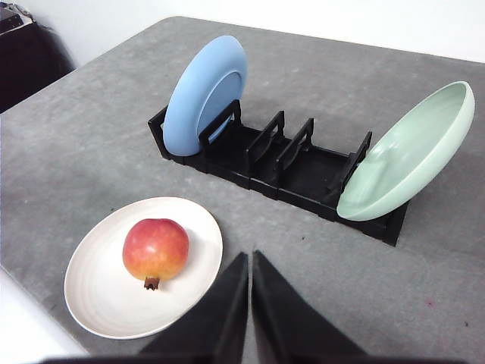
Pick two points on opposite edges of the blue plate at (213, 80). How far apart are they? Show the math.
Actual size: about 18.4 cm
Edges: (165, 145), (241, 46)
Apparent size = sqrt((241 - 165)^2 + (145 - 46)^2) = 125 px
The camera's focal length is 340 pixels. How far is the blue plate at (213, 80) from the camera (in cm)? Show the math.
Depth = focal length * actual size / apparent size = 340 * 18.4 / 125 = 50.0 cm
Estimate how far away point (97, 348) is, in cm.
39.0
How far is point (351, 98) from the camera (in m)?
0.650
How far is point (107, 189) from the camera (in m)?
0.569
